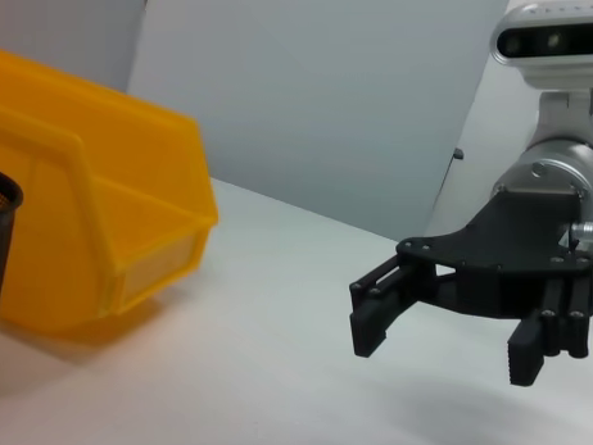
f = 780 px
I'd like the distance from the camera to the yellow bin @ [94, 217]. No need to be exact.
~40 centimetres
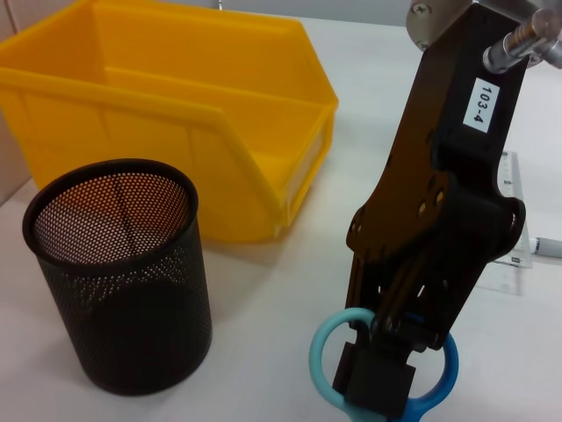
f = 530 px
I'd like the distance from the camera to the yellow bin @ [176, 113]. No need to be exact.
~31 centimetres
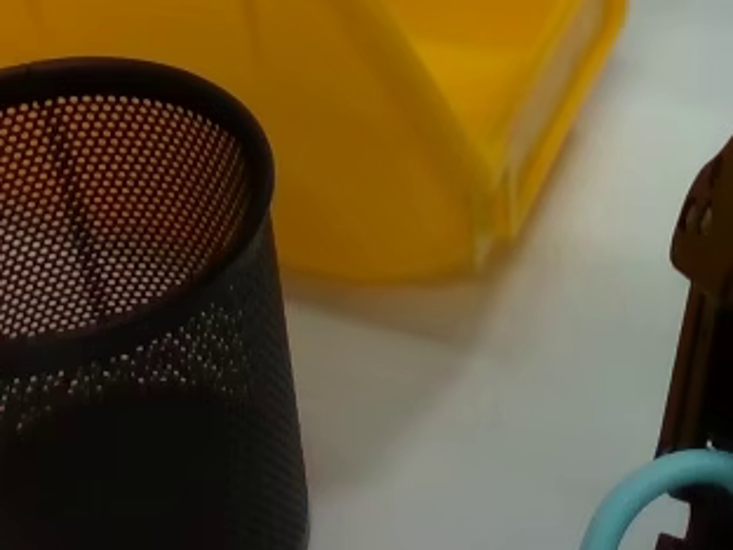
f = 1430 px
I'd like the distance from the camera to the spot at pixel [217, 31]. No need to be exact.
~34 centimetres
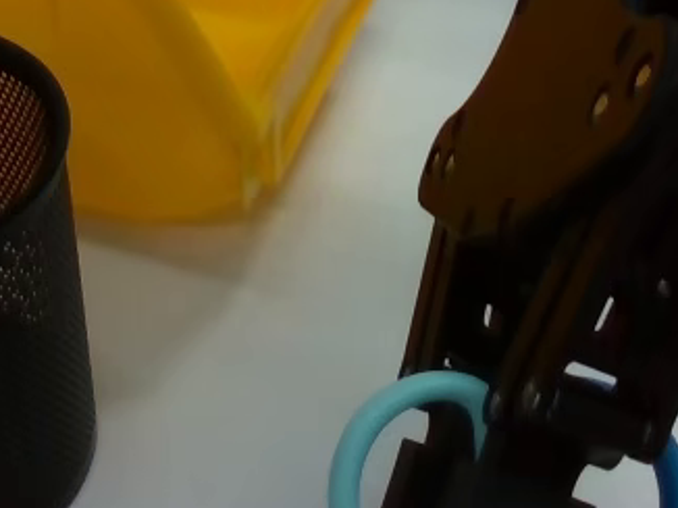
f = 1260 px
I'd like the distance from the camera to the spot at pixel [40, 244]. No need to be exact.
~26 centimetres
